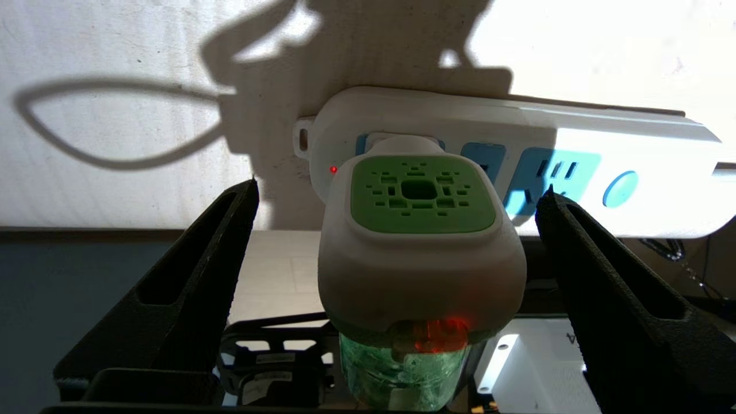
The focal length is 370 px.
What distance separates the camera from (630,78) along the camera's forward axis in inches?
6.48

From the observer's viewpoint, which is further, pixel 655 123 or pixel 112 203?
pixel 112 203

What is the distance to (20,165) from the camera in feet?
0.602

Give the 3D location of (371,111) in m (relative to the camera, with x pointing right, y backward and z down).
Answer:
(0.001, -0.141, -0.038)

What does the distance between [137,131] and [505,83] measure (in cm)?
17.1

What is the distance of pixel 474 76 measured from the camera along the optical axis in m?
0.162

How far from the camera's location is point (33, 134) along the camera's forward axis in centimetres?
17.3

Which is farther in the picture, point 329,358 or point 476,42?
point 329,358

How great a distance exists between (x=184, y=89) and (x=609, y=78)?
18.8cm

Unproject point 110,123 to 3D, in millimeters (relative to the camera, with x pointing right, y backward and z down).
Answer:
(-120, -172, -41)

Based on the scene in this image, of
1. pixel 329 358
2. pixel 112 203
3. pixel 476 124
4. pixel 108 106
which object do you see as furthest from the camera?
pixel 329 358

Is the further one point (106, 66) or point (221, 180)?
point (221, 180)

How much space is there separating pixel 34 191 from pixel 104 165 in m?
0.045

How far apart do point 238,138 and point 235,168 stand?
17 mm

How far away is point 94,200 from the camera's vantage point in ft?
0.654

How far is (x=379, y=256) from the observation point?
0.082 m

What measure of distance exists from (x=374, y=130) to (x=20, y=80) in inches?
6.01

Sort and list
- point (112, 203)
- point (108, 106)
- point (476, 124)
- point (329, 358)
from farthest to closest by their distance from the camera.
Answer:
point (329, 358) → point (112, 203) → point (108, 106) → point (476, 124)

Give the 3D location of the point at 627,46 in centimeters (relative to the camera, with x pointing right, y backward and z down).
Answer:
(10.9, -15.6, -6.9)

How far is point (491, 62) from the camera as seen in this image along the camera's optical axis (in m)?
0.159

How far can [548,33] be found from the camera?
0.151 metres

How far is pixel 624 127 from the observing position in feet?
0.506
